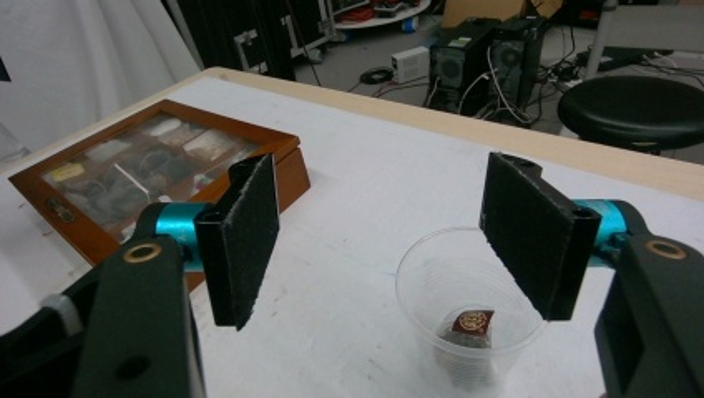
Input: If I'm looking through this camera, how far away is the point at (558, 32) (centimeters)?
Output: 222.1 centimeters.
Input: How far does the camera sit from the point at (493, 201) (centimeters)?
Output: 10.4 centimeters.
Input: Now determine: the small dark packet at (472, 324) or the point at (19, 299), which is farther from the camera?
Output: The point at (19, 299).
